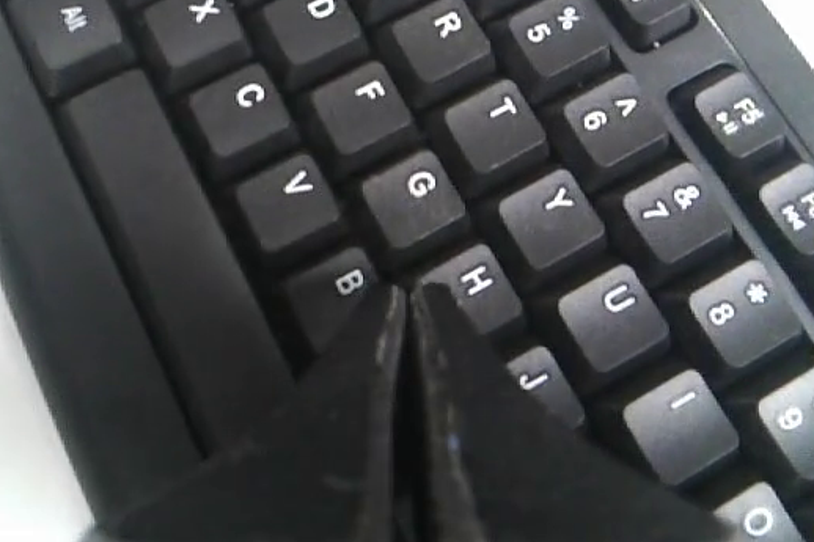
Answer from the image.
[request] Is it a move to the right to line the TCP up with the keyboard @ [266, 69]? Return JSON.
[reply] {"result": false}
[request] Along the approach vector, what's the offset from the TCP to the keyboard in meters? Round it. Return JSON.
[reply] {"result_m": 0.04}
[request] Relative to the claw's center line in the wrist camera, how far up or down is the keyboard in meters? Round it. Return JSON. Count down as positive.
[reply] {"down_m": -0.04}
